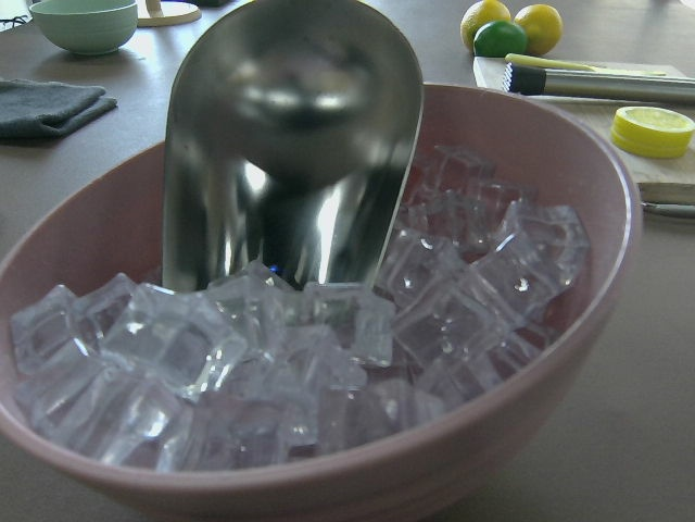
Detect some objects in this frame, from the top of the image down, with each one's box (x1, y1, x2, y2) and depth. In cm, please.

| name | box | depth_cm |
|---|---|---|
| metal ice scoop | [163, 0, 424, 290] | 18.2 |
| light green bowl | [29, 0, 138, 54] | 62.6 |
| yellow lemon | [514, 4, 563, 55] | 64.7 |
| green lime | [473, 21, 528, 58] | 62.4 |
| yellow-green knife | [505, 53, 666, 76] | 59.9 |
| cutting board | [473, 57, 695, 199] | 47.1 |
| gray cloth | [0, 79, 116, 138] | 48.0 |
| pink bowl | [0, 85, 641, 522] | 21.0 |
| yellow lemon slice | [610, 107, 695, 158] | 39.1 |
| clear ice cube | [11, 285, 77, 374] | 15.5 |
| clear ice cube | [15, 339, 105, 439] | 13.1 |
| clear ice cube | [182, 394, 294, 471] | 13.0 |

